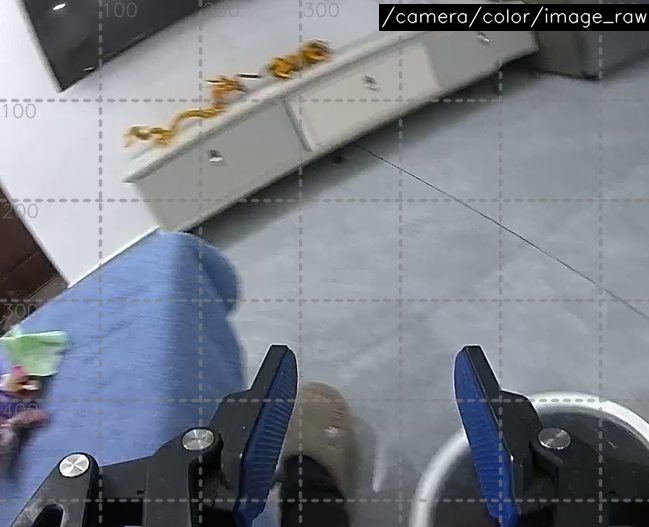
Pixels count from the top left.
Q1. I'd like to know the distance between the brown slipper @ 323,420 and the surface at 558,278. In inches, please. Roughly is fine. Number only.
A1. 23

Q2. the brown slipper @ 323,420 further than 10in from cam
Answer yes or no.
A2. yes

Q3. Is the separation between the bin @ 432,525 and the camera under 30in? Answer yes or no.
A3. yes

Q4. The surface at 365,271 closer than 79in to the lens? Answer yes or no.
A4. yes

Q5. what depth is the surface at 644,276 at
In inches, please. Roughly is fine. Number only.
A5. 28

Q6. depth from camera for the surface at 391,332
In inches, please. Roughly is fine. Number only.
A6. 36

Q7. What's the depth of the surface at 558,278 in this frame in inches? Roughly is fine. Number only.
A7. 33

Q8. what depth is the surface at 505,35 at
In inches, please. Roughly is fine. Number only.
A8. 63

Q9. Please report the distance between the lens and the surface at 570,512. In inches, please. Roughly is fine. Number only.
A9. 2

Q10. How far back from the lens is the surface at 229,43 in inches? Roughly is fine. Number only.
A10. 62

